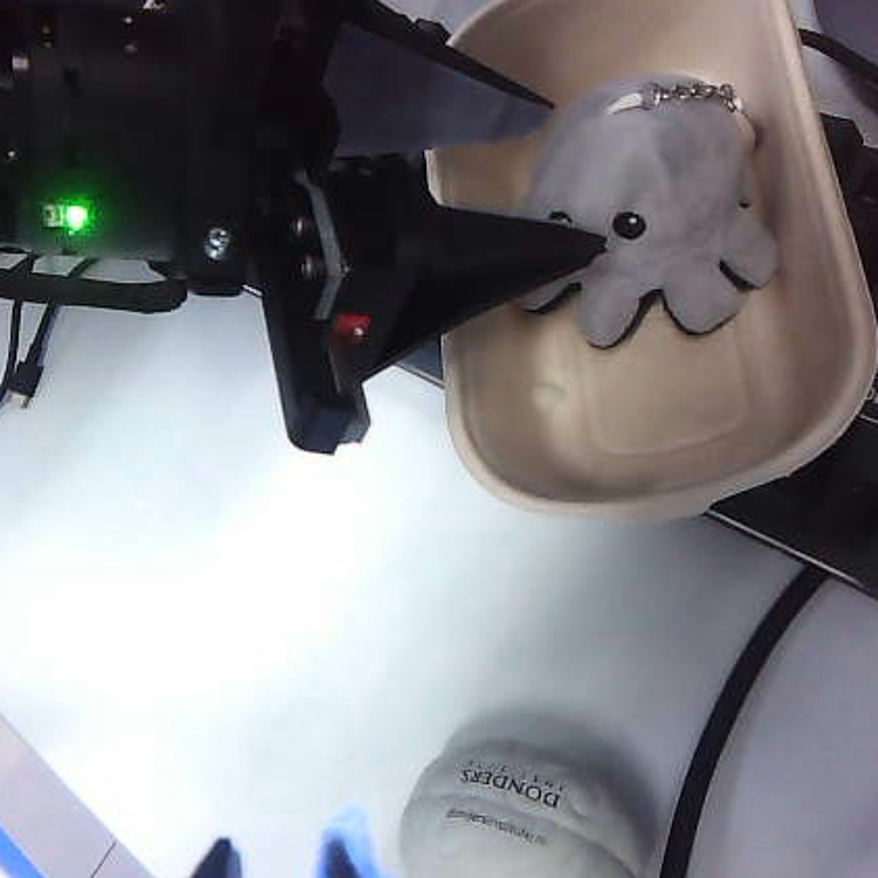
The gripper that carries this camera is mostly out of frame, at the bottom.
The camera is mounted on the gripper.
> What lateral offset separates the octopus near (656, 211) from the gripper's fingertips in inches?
right by 3.5 in
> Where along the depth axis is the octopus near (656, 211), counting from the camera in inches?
~10.7 in
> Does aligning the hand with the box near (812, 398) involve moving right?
yep
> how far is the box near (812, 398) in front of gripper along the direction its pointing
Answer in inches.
~6.9 in
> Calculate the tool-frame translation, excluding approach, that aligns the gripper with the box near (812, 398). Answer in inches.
right by 5.1 in, down by 1.5 in
